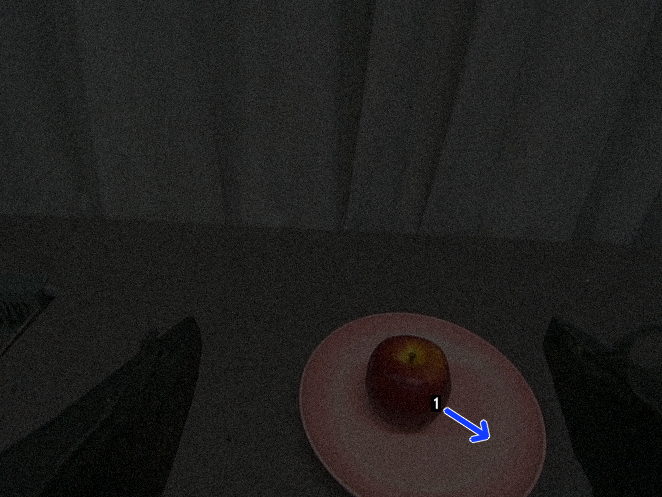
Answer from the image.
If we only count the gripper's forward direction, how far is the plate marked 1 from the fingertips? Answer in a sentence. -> Measured along the approach axis, the fingertips are short of the plate marked 1 by 16.7cm.
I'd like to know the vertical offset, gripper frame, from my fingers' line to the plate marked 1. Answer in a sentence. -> Seen from the wrist camera, the plate marked 1 sits off the gripper axis vertically, at 27.1cm down.
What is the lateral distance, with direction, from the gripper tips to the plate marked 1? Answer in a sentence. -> Taken left-right from the claw, the plate marked 1 is located 13.6cm to the right.
